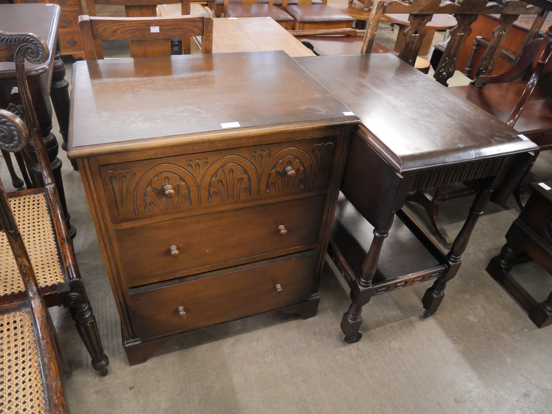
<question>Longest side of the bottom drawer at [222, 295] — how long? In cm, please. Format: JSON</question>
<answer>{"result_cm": 52.7}</answer>
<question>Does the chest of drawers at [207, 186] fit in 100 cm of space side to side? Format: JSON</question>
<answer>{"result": true}</answer>
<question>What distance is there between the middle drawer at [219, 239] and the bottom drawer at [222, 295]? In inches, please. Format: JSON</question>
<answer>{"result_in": 8.5}</answer>
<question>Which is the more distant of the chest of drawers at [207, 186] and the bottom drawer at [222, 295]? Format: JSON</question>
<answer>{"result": "bottom drawer"}</answer>
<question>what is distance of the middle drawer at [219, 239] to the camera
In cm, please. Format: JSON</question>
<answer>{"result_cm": 136.5}</answer>
